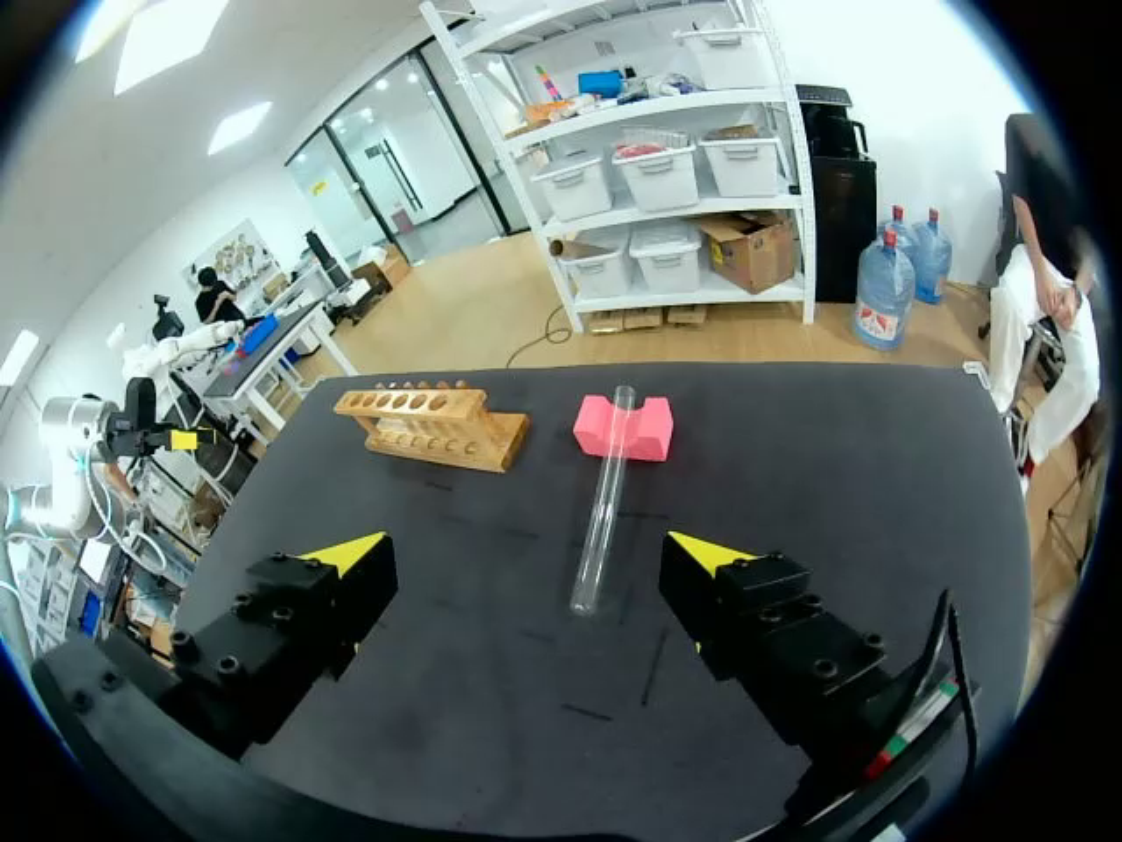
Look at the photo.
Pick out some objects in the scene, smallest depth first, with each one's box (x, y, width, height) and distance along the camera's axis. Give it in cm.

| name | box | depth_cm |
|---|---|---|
| pink holder block | [573, 395, 100, 66] | 29.5 |
| wooden test tube rack | [335, 381, 194, 91] | 43.6 |
| white plastic bin | [699, 137, 83, 59] | 93.8 |
| white plastic bin | [612, 144, 87, 66] | 106.2 |
| cardboard box | [694, 210, 100, 83] | 116.8 |
| white plastic bin | [531, 151, 81, 70] | 125.1 |
| white metal shelf | [542, 167, 261, 70] | 127.5 |
| white plastic bin | [629, 221, 72, 72] | 136.2 |
| white metal shelf | [575, 268, 230, 44] | 141.3 |
| white plastic bin | [559, 228, 74, 70] | 155.1 |
| cardboard box | [666, 303, 41, 22] | 155.5 |
| cardboard box | [624, 307, 39, 23] | 165.4 |
| cardboard box | [380, 246, 32, 42] | 384.3 |

